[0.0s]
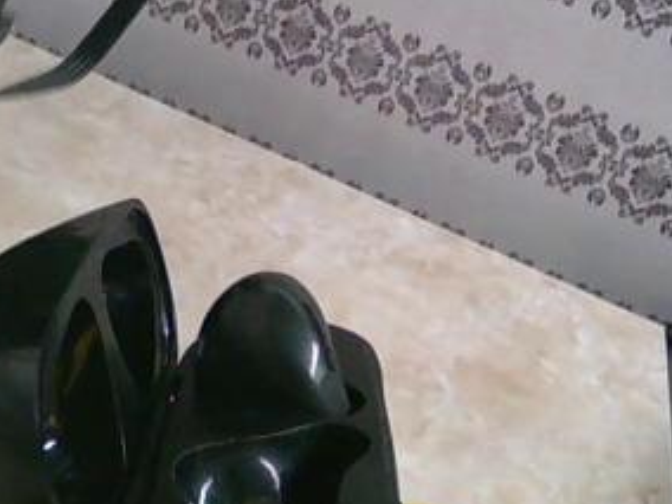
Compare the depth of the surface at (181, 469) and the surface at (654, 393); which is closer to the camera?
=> The surface at (181, 469)
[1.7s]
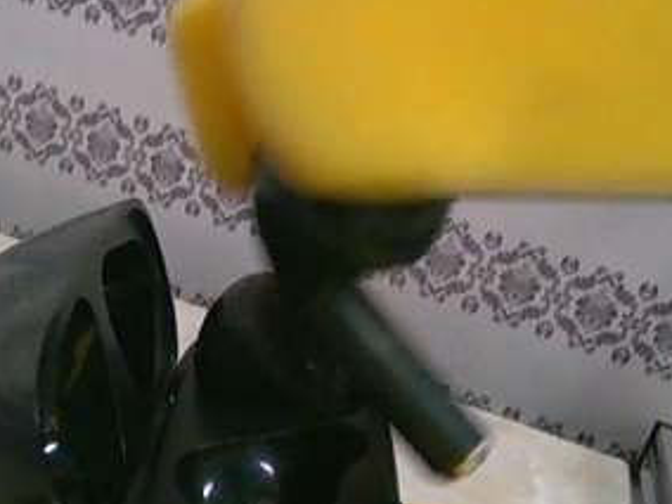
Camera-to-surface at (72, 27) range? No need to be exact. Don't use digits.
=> Seventy-four centimetres
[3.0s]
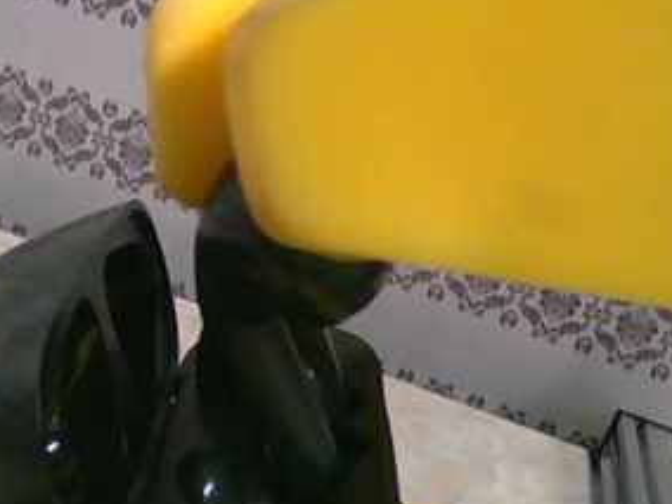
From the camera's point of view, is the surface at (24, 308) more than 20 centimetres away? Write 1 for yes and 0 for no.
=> 0
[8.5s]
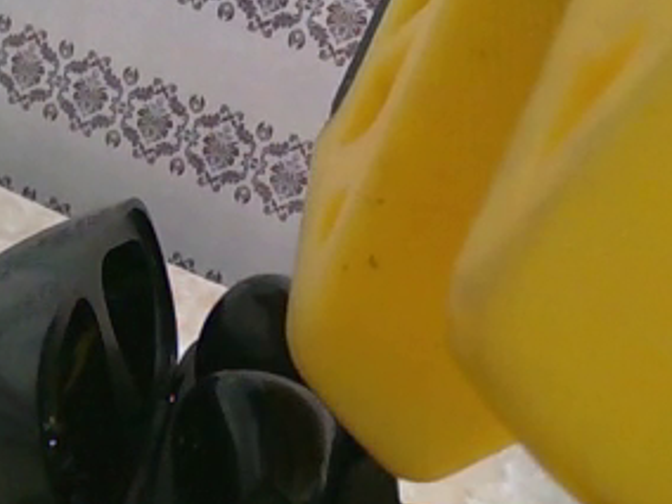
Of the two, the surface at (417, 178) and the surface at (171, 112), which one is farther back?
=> The surface at (171, 112)
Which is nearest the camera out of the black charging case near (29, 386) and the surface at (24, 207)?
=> The black charging case near (29, 386)
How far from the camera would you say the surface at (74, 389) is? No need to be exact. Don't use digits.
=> Seven centimetres
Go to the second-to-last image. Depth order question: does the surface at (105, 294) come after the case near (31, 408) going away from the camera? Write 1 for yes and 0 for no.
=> 1
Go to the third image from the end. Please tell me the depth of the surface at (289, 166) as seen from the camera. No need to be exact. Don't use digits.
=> Six centimetres
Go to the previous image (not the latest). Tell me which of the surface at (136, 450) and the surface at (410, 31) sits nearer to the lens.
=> The surface at (410, 31)
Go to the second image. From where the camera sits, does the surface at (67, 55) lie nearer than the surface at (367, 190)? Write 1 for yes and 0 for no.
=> 0
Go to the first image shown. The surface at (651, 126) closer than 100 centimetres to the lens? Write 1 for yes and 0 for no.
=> 1
